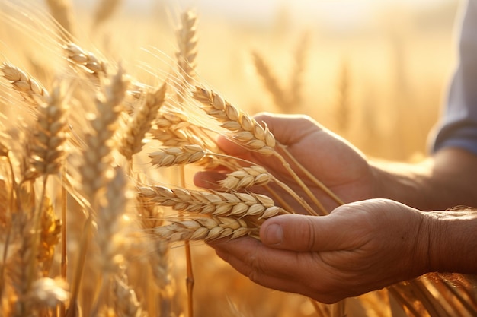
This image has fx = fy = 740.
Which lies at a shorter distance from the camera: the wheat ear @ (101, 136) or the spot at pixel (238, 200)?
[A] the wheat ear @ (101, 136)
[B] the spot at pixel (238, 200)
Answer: [A]
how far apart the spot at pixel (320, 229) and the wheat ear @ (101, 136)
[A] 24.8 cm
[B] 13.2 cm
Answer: [A]
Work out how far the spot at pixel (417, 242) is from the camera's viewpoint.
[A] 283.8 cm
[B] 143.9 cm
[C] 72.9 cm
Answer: [C]
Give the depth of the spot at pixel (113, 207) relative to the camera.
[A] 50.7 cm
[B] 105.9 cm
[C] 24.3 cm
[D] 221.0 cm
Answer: [A]
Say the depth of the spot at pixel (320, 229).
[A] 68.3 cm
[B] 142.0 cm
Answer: [A]
